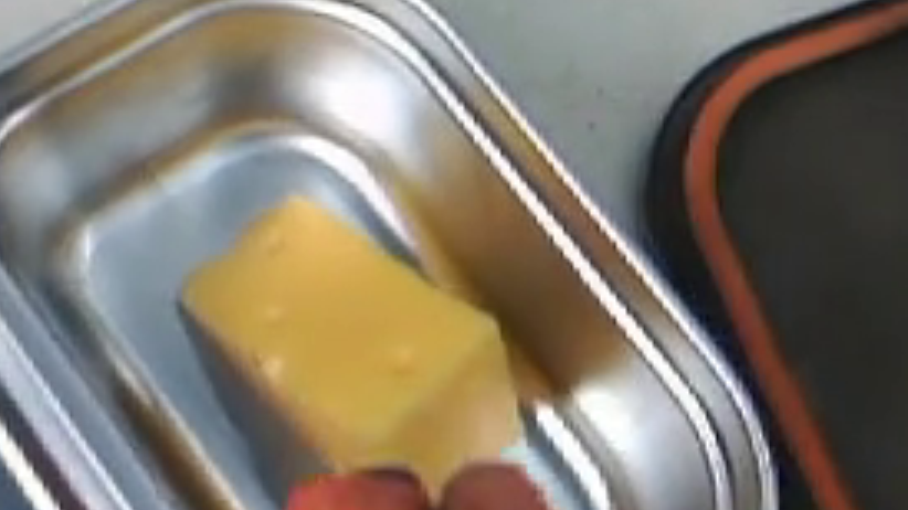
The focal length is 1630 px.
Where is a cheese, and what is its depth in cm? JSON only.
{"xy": [389, 369], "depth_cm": 27.3}
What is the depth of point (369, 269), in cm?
29.3
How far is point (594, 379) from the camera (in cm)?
29.5
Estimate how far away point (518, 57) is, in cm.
34.2
